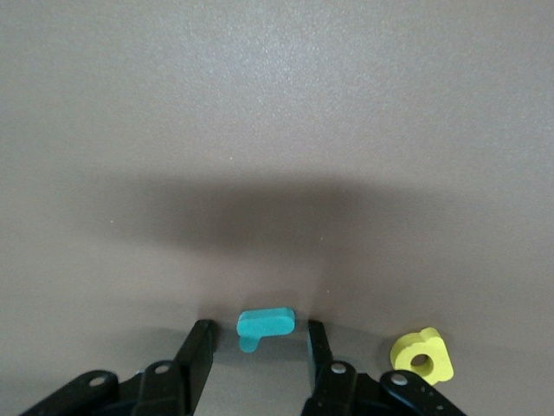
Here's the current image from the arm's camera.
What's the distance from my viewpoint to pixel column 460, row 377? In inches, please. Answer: About 6.2 in from the camera.
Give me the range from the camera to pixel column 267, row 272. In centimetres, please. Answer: It's about 14.7 cm away.
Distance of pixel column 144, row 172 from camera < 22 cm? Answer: Yes
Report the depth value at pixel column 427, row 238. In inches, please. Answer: 5.6 in from the camera.
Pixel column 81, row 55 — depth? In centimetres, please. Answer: It's 12.7 cm away.
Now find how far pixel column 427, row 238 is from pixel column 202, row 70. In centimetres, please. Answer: Estimated: 11.5 cm.
